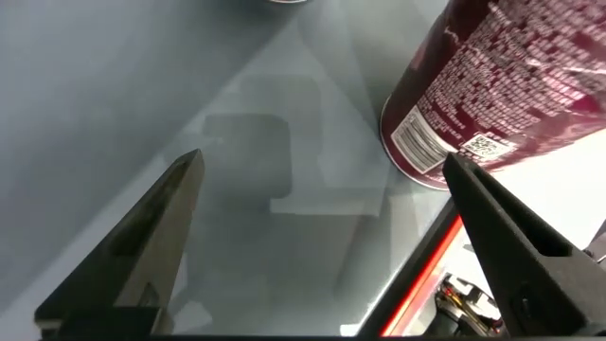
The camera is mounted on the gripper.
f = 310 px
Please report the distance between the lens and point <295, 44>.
18.5 centimeters.

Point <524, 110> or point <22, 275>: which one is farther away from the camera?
I think point <22, 275>.

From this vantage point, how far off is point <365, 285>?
Around 14.8 centimeters.

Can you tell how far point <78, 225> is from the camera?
I'd say 15.8 centimeters.

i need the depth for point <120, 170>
Point <120, 170> sits about 16.5 centimeters away.

